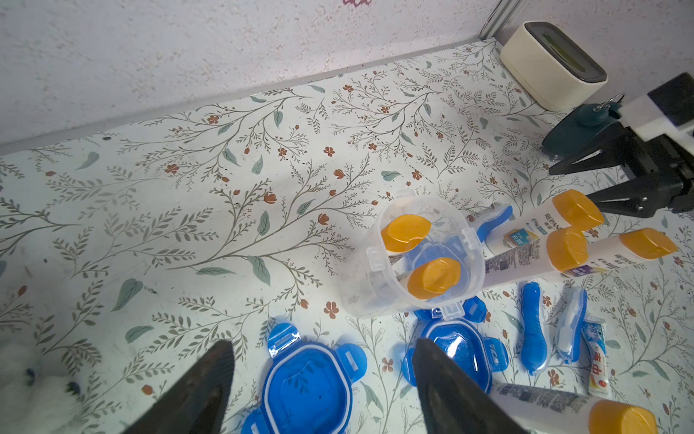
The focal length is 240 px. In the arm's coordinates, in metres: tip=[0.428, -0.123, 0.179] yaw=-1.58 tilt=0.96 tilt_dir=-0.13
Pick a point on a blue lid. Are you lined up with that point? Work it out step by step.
Blue lid: at (312, 375)
Where the gripper would land if lowered vertically: (301, 351)
Error right in the image ~ 0.011 m
Error up in the image ~ -0.020 m
Image right, in the arm's axes = (cos(yaw), sin(yaw)) = (cos(-1.58), sin(-1.58)) = (-0.009, -1.000)
Image up, in the arm's axes = (-sin(yaw), cos(yaw)) = (1.000, -0.009)
Move = error right * image right + error up * image up = 0.011 * (-0.009, -1.000) + (-0.020) * (1.000, -0.009) = (-0.020, -0.011) m
New position = tip + move = (0.428, -0.123) + (-0.020, -0.011) = (0.408, -0.134) m
Distance to move = sqrt((-0.020)**2 + (-0.011)**2) = 0.023 m
Lined up (within 0.02 m)? 0.023 >= 0.02, so no
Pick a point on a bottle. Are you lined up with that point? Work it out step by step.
Bottle: at (569, 210)
Where the gripper would land if lowered vertically: (301, 351)
Error right in the image ~ 0.272 m
Error up in the image ~ 0.125 m
Image right, in the arm's axes = (cos(yaw), sin(yaw)) = (cos(-1.58), sin(-1.58)) = (-0.009, -1.000)
Image up, in the arm's axes = (-sin(yaw), cos(yaw)) = (1.000, -0.009)
Move = error right * image right + error up * image up = 0.272 * (-0.009, -1.000) + 0.125 * (1.000, -0.009) = (0.123, -0.273) m
New position = tip + move = (0.428, -0.123) + (0.123, -0.273) = (0.551, -0.396) m
Distance to move = sqrt(0.123**2 + (-0.273)**2) = 0.299 m
Lined up (within 0.02 m)? 0.299 >= 0.02, so no
